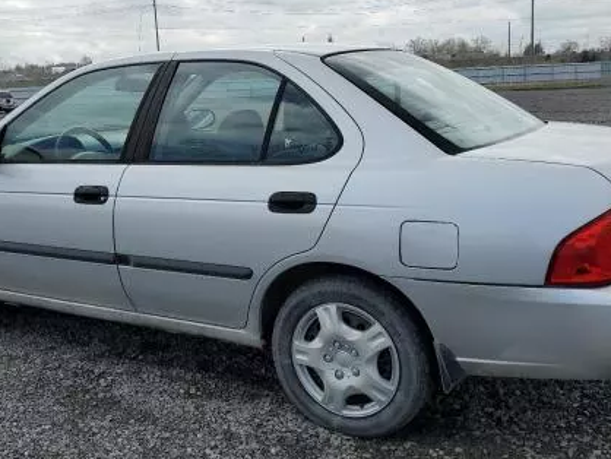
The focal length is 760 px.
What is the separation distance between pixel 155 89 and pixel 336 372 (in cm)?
157

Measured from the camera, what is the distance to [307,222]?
9.78 feet

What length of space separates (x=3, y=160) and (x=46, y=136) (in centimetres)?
28

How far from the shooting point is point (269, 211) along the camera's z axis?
10.0 ft

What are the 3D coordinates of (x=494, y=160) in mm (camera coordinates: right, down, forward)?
(690, -253, 2820)

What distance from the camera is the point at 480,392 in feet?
11.4

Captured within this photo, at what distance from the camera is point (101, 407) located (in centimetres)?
343

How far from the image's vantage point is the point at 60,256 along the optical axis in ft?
12.1

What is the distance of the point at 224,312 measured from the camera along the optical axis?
333cm

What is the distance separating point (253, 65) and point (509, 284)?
58.5 inches

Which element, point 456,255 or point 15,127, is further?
point 15,127

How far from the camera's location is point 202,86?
3.50 m

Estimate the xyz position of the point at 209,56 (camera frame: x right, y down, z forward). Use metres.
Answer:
(-0.45, -0.81, 3.55)

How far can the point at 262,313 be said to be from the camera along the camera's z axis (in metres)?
3.25

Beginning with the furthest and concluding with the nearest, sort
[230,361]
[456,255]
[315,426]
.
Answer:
1. [230,361]
2. [315,426]
3. [456,255]

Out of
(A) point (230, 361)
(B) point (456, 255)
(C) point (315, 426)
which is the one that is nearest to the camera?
(B) point (456, 255)

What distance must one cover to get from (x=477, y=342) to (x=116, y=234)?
1.69m

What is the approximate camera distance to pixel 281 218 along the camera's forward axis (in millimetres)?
3033

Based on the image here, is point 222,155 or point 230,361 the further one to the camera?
point 230,361

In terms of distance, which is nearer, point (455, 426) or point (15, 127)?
point (455, 426)

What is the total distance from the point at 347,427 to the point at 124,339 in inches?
65.3

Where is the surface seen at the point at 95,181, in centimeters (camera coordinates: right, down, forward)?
(-99, -22, 356)

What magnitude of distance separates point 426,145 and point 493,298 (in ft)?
2.09
